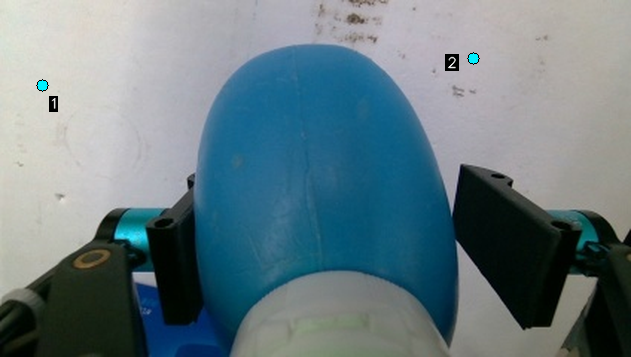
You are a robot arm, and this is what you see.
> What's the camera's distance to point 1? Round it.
20 cm
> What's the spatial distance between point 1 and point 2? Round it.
27 cm
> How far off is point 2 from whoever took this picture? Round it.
20 cm
